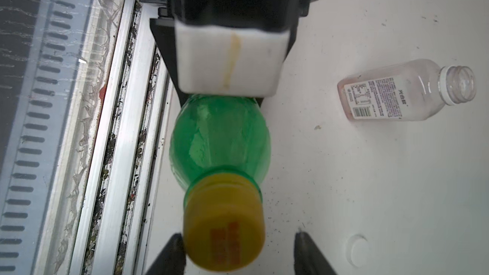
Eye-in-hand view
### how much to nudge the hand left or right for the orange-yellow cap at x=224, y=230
Left 6 mm

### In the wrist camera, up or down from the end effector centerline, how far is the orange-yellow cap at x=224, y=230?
Up 12 mm

